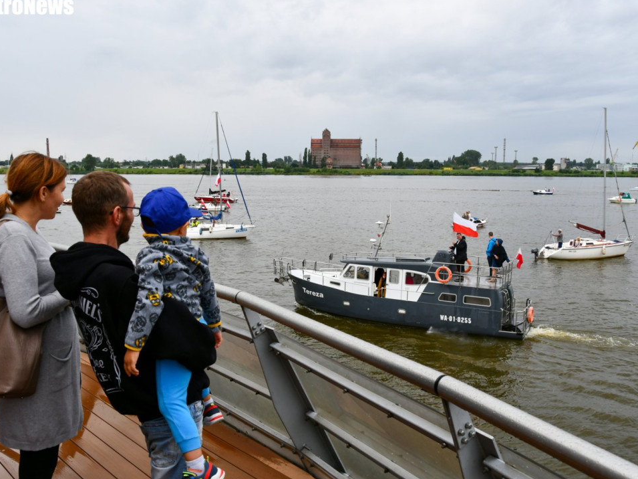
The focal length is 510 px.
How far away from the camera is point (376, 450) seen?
2.58 meters

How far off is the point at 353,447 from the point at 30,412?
1557 millimetres

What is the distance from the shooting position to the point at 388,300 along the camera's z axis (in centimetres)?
1903

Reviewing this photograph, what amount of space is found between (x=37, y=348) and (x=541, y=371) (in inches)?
661

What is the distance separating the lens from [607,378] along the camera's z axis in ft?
51.2

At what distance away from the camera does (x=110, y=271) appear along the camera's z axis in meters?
2.07

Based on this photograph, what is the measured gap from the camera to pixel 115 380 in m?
2.22

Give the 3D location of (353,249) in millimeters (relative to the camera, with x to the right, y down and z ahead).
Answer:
(2601, 782, 38330)

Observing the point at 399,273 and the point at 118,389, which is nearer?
the point at 118,389

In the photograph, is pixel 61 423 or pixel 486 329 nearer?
pixel 61 423

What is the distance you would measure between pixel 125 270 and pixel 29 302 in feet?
1.51

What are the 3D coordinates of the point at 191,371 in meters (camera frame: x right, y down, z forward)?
(-0.56, 0.59, 2.28)

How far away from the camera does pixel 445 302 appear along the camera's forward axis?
1853 centimetres

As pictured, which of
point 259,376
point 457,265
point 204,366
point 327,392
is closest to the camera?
point 204,366

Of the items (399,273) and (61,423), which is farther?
(399,273)

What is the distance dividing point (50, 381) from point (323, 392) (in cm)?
133

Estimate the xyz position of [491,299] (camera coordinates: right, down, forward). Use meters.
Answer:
(6.15, 2.14, 18.21)

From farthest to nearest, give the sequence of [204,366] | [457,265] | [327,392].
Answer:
[457,265] > [327,392] > [204,366]

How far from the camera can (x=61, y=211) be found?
70.0 meters

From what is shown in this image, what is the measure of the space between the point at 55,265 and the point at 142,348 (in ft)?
1.61

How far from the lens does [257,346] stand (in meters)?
2.92

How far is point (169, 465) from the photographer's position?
240 cm

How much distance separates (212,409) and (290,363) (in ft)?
1.68
